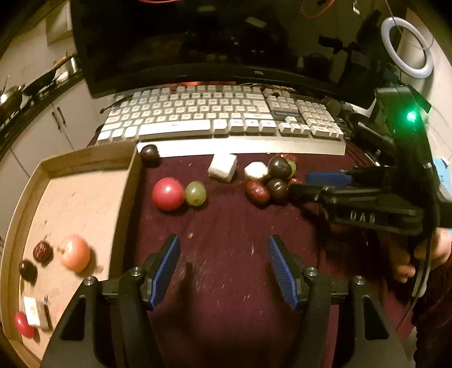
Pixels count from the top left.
| point-to-point distance the dark monitor at (x=132, y=59)–the red ball fruit at (x=168, y=192) | 11in |
| true distance the green grape at (x=195, y=190) to the cardboard tray at (x=82, y=192) | 6in |
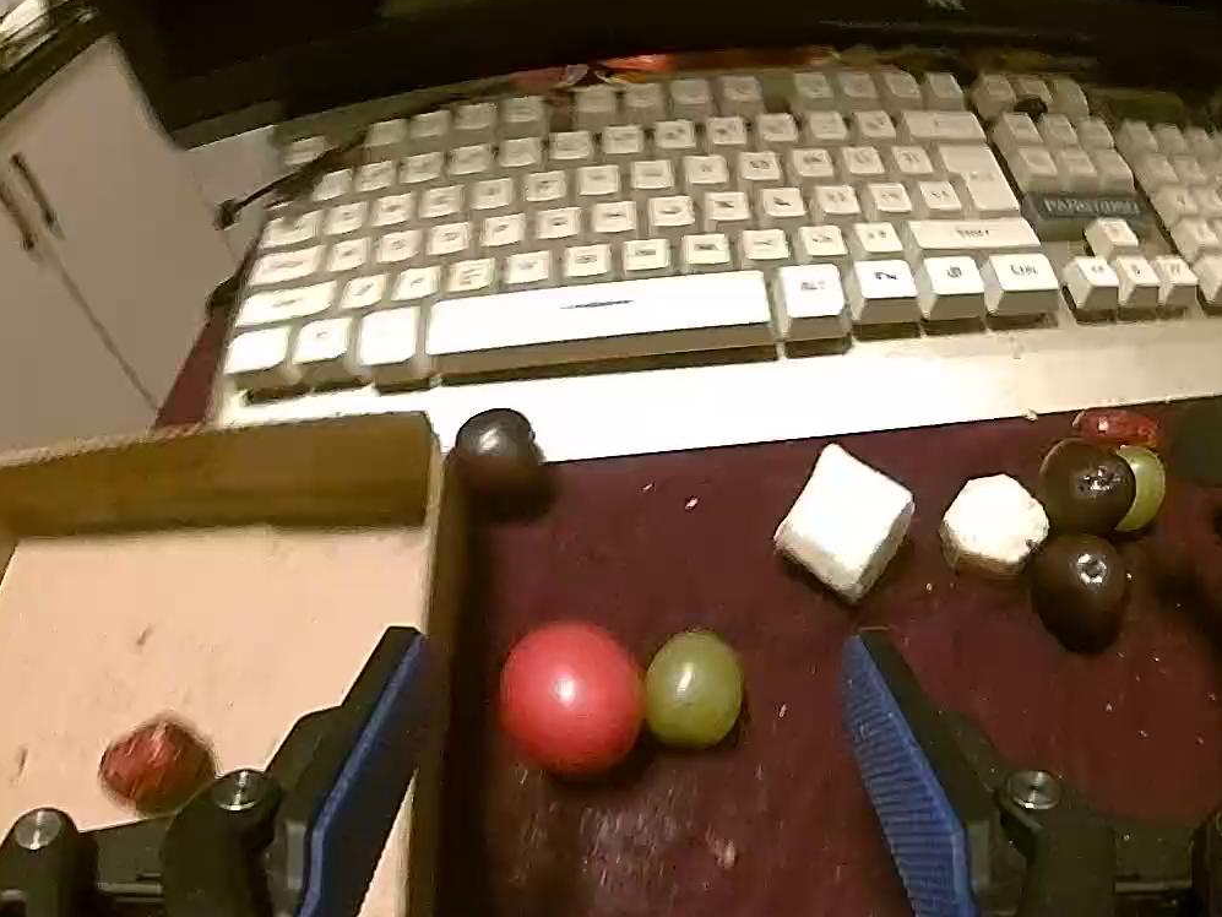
| point-to-point distance the cardboard tray at (x=213, y=578)–the red ball fruit at (x=574, y=694) | 5in |
